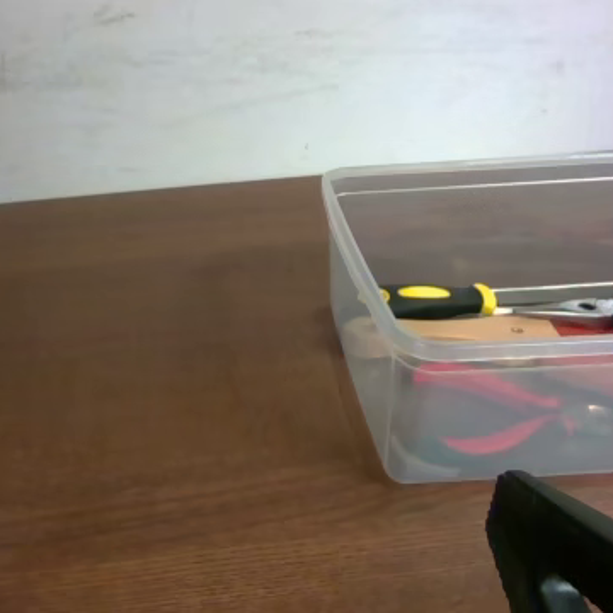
Compute the distance along the gripper's forward axis from the finger tips to the yellow-and-black handle. [cm] A rough figure will do. Digits only.
=> 26
What is the current distance between the fingertips and the container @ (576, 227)? [cm] A rough figure will do. Digits only.
=> 38
distance left right from fingers to the yellow-and-black handle? [cm] A rough figure will do. Digits only. Positive means right.
=> 12
